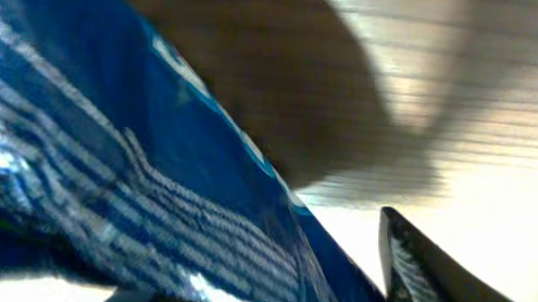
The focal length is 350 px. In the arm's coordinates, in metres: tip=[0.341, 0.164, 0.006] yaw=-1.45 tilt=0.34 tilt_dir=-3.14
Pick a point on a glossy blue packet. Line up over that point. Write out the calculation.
Glossy blue packet: at (112, 188)
Spot straight below the gripper: (286, 191)
Gap right in the picture ≈ -0.026 m
Gap up in the picture ≈ 0.044 m
Picture right, in the arm's axes = (cos(yaw), sin(yaw)) = (cos(-1.45), sin(-1.45)) = (0.121, -0.993)
Picture up, in the arm's axes = (-sin(yaw), cos(yaw)) = (0.993, 0.121)
Move = gap right · picture right + gap up · picture up = -0.026 · (0.121, -0.993) + 0.044 · (0.993, 0.121) = (0.041, 0.031) m
Target = tip + move = (0.341, 0.164) + (0.041, 0.031) = (0.382, 0.195) m
Length of the move = √(0.041² + 0.031²) = 0.051 m
Lined up already (within 0.02 m)? 0.051 ≥ 0.02, so no
